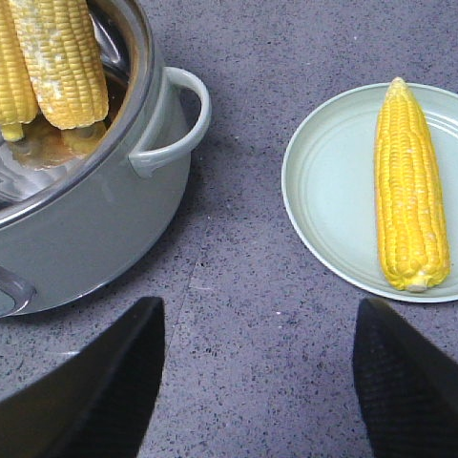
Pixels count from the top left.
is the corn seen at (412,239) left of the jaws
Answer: No.
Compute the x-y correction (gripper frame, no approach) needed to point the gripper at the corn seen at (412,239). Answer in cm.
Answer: You'd move 10.2 centimeters right and 6.0 centimeters down.
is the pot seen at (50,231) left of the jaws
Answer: Yes.
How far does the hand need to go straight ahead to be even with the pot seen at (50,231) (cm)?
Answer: Estimated 14.3 centimeters.
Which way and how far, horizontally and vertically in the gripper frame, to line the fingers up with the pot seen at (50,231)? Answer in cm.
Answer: It's 11.9 centimeters left and 3.3 centimeters down in the gripper's frame.
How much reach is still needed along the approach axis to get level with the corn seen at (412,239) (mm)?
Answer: Around 191 millimeters forward.
